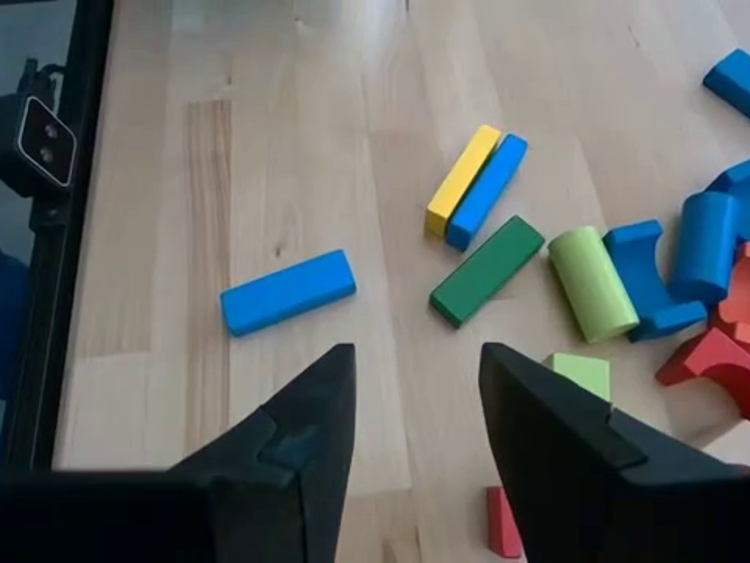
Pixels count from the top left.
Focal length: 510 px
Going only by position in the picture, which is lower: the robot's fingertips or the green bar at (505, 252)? the robot's fingertips
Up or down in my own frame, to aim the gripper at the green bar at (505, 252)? down
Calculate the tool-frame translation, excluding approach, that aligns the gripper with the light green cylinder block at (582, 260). right by 4.0 inches / down by 1.3 inches
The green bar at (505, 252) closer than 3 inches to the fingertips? no
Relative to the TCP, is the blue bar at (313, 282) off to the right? no
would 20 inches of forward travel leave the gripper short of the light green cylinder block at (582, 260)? no
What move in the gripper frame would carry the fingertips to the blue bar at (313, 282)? left by 1.8 inches / down by 1.8 inches / forward by 6.8 inches
